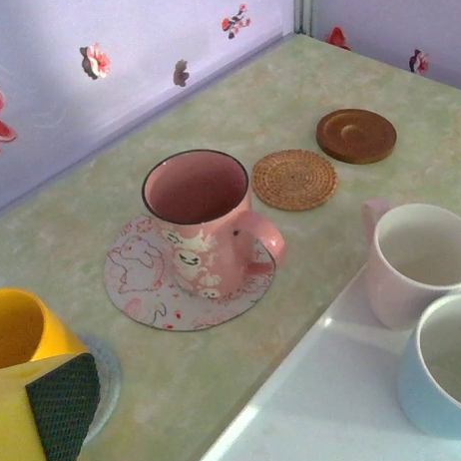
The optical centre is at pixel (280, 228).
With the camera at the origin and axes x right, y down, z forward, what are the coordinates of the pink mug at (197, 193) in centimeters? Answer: -7.8, -3.3, 36.6
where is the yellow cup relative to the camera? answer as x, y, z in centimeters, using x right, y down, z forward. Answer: -20.5, 7.7, 29.6
